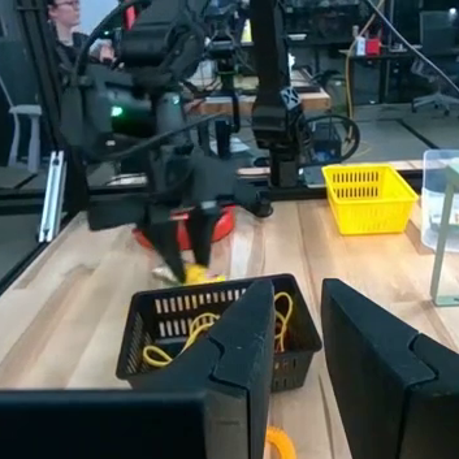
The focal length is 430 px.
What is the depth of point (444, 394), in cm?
5.5
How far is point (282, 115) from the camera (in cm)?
64.7
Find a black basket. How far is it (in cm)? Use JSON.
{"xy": [164, 307], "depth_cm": 40.4}
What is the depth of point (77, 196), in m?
0.718
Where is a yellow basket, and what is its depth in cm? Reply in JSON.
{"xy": [368, 186], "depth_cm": 69.8}
